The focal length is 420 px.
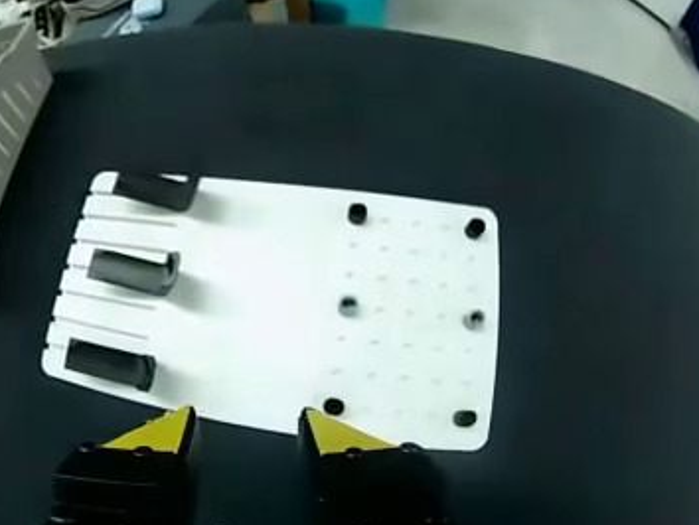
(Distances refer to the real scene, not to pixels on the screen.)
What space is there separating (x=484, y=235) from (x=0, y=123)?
40.2cm

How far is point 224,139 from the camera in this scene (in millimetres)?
297

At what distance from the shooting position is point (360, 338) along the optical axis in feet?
0.817

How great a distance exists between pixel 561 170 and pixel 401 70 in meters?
0.159

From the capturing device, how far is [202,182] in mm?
276

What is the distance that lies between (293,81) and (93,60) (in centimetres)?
21.5

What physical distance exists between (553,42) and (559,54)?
7.4 centimetres

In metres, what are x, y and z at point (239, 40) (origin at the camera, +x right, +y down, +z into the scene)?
(-0.092, -0.206, 0.336)

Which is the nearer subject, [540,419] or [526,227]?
[540,419]

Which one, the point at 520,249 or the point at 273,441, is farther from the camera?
the point at 520,249

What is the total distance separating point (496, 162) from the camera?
12.02 inches

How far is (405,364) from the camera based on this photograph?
24.6 cm

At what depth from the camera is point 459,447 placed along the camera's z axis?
0.232m

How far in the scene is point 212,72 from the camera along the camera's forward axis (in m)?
0.320

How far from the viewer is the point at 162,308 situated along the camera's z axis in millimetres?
245

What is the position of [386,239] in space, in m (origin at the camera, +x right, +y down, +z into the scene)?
(0.024, -0.015, 0.271)

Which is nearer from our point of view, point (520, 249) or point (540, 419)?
point (540, 419)

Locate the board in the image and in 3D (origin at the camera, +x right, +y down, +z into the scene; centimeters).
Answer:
[279,304], at (-4.3, 2.6, 25.2)
